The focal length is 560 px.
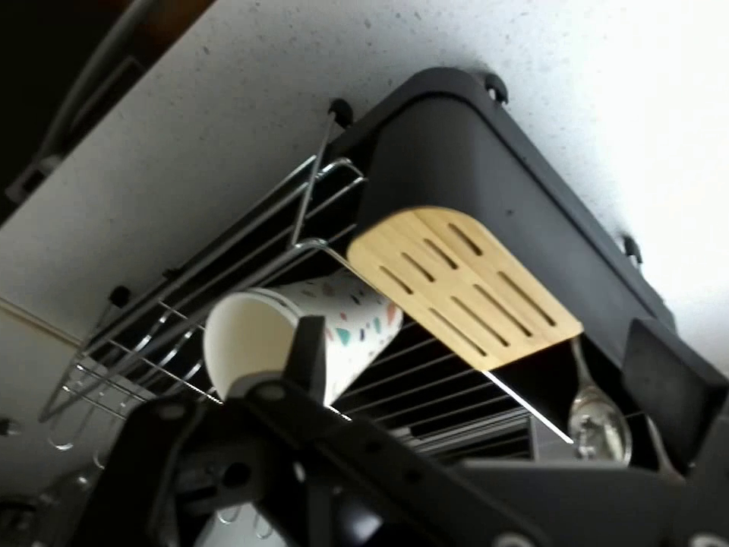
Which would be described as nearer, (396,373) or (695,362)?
(695,362)

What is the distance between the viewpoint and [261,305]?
0.296 metres

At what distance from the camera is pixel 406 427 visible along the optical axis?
1.845 feet

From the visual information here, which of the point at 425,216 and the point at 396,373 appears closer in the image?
the point at 425,216

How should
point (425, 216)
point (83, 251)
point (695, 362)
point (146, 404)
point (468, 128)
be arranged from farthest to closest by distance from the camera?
point (83, 251) > point (468, 128) > point (425, 216) > point (695, 362) > point (146, 404)

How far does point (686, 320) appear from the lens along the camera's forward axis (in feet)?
1.704

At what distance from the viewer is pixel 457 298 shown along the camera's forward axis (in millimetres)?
261

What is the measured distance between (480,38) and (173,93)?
22.9 cm

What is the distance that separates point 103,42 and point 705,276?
1.745 feet

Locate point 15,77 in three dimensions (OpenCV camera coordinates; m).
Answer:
(-0.303, -0.170, 0.488)

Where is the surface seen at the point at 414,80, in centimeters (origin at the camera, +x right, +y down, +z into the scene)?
(2.9, -11.2, 32.3)

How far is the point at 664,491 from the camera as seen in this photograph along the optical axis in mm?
89

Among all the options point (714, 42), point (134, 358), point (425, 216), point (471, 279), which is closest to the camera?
point (425, 216)

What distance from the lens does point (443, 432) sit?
559 mm

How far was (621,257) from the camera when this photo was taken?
0.393m

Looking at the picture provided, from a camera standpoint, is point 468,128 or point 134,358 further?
point 134,358

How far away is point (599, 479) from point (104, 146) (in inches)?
18.80

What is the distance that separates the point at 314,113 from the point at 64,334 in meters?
0.463

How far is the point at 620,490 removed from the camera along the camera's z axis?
8.9 centimetres

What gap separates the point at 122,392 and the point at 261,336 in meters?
0.360

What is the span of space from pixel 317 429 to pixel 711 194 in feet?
1.410

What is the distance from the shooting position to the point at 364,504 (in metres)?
0.084

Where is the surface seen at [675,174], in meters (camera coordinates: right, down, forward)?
(0.230, -0.073, 0.411)
